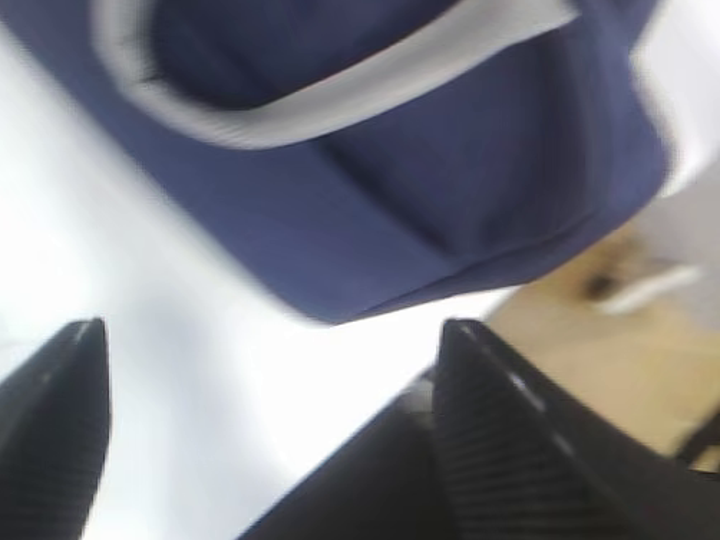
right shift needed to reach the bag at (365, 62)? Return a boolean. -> True
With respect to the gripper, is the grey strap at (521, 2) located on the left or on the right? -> right
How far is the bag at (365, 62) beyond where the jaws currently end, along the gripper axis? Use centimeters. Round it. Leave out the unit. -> 11
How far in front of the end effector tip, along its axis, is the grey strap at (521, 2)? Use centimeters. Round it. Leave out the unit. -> 10
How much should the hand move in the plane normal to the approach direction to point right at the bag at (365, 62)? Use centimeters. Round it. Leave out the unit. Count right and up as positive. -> 3, 3
